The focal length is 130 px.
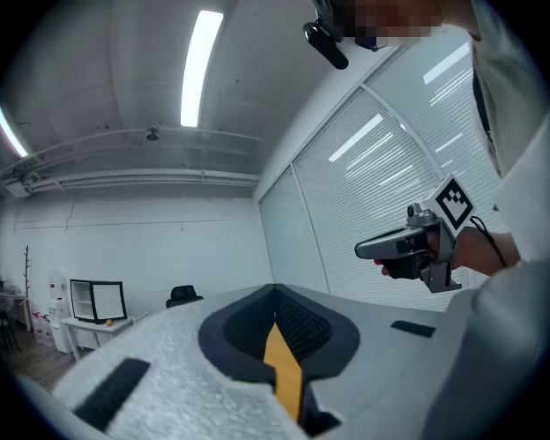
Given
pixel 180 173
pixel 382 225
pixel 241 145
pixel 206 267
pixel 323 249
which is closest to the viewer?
pixel 382 225

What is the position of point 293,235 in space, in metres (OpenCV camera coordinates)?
(0.233, 0.195, 1.615)

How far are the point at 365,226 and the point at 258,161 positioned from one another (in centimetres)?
217.1

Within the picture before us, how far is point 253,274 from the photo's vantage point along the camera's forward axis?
2.17m

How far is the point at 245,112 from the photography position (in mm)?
1919

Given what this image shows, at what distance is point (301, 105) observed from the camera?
4.467ft

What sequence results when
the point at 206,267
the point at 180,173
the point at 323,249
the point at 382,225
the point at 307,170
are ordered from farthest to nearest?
the point at 206,267, the point at 180,173, the point at 307,170, the point at 323,249, the point at 382,225

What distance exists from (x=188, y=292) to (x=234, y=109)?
2917 millimetres

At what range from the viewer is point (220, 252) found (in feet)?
6.83

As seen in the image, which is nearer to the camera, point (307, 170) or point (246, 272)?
point (307, 170)

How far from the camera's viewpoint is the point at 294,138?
60.18 inches

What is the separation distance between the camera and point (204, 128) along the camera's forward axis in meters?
1.87

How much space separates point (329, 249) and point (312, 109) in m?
1.53

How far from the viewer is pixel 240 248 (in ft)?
7.40

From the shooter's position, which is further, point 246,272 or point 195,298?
point 246,272

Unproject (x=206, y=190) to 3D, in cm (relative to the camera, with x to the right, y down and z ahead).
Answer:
(-132.2, -58.4, 237.2)

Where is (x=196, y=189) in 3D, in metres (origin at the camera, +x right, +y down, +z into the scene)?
(-1.499, -0.590, 2.274)

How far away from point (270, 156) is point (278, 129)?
1.490 ft

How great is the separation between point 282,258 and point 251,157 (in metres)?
2.22

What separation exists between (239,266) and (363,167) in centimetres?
214.7

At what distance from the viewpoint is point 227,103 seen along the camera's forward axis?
1691mm

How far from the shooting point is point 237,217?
96.89 inches

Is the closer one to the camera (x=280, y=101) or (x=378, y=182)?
(x=378, y=182)
